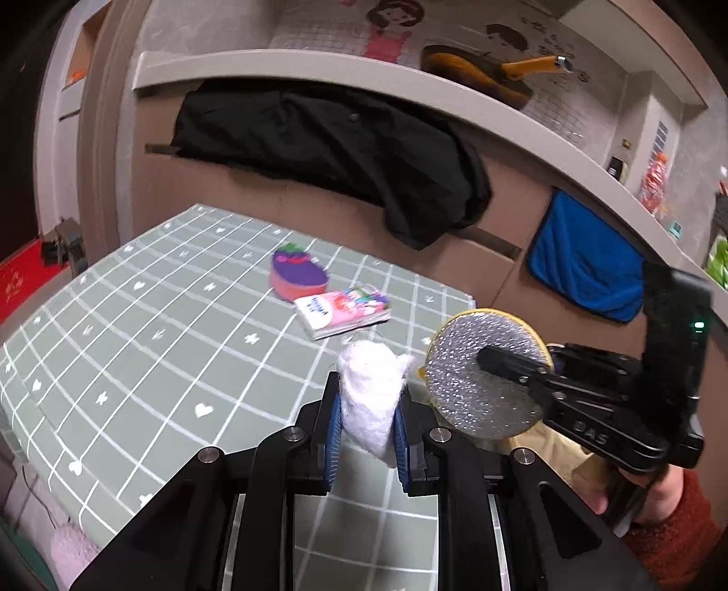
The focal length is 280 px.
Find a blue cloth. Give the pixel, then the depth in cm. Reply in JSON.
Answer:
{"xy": [587, 264], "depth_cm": 39.8}

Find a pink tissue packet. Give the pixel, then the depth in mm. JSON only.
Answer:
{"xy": [343, 312], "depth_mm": 316}

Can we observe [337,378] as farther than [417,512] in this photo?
No

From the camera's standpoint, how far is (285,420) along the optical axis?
0.715ft

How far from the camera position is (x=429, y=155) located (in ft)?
1.187

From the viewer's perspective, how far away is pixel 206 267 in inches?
13.64

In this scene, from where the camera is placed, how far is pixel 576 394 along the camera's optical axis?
0.116m

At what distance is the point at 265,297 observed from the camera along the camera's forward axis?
1.098ft

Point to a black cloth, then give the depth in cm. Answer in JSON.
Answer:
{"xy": [336, 150], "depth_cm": 38.7}

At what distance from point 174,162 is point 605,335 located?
106.5cm

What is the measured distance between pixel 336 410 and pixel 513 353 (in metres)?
0.134

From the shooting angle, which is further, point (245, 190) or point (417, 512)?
point (245, 190)

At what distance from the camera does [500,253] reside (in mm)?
449

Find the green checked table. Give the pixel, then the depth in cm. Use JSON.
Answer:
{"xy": [136, 346], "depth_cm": 21.4}

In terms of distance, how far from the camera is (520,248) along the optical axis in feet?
1.425

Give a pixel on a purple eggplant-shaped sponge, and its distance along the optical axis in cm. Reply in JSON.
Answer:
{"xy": [297, 273], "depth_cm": 34.2}

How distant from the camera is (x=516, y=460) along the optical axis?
0.061 m

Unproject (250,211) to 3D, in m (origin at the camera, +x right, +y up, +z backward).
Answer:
(-0.228, 0.190, -0.498)

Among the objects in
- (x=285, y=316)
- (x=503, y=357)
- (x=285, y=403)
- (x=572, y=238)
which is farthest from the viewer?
(x=572, y=238)

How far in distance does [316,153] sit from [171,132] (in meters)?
0.385

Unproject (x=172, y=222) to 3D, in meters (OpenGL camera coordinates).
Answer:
(-0.354, 0.155, -0.408)

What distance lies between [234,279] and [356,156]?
10.15 inches
